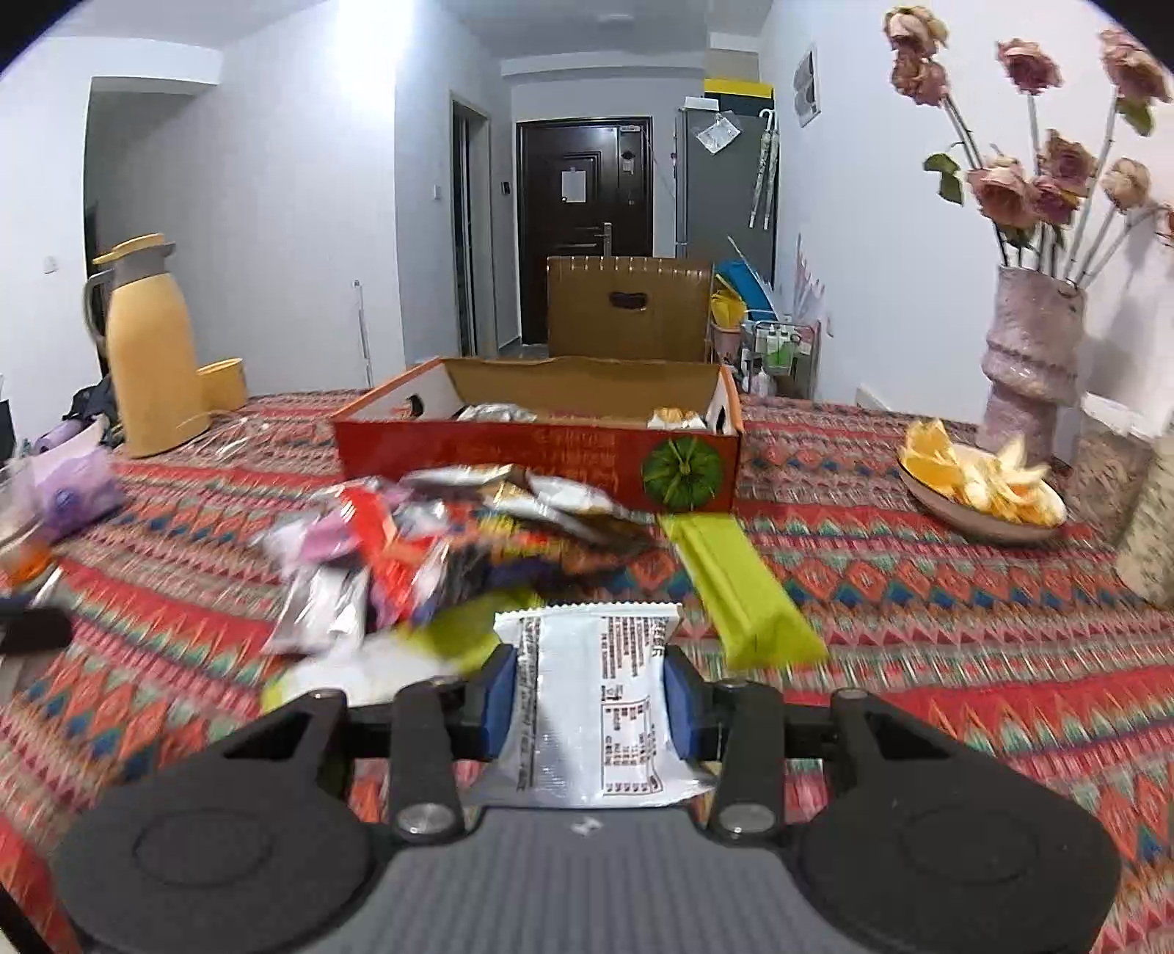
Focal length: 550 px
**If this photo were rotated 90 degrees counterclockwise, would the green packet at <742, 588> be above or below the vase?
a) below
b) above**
a

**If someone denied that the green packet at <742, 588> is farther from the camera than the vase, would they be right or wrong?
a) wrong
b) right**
b

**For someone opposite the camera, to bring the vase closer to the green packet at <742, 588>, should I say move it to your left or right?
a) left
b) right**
b

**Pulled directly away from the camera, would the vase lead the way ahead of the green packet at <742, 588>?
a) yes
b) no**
a

